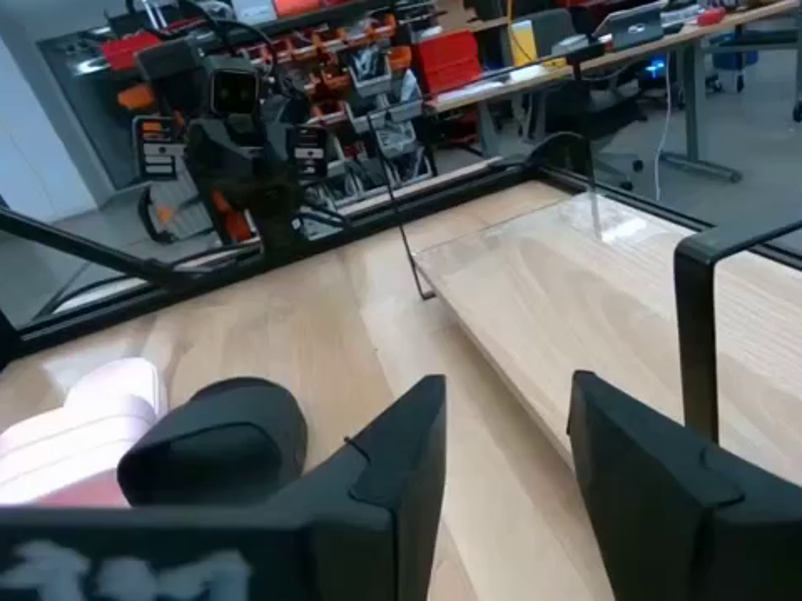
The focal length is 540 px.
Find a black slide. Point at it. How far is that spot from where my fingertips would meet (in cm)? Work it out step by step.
Where the fingertips would meet: at (506, 395), depth ~ 10.9 cm
Black slide: at (218, 436), depth ~ 33.0 cm
Forward = object depth - fingertip depth = 33.0 - 10.9 = 22.1 cm
Right of the fingertips ~ -15.6 cm
Down from the fingertips ~ 6.4 cm
Distance = sqrt(forward**2 + right**2 + down**2) = sqrt(22.1**2 + (-15.6)**2 + 6.4**2) = 27.8 cm
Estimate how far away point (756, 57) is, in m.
4.601
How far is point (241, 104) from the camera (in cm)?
54.0
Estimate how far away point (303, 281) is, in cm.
66.2
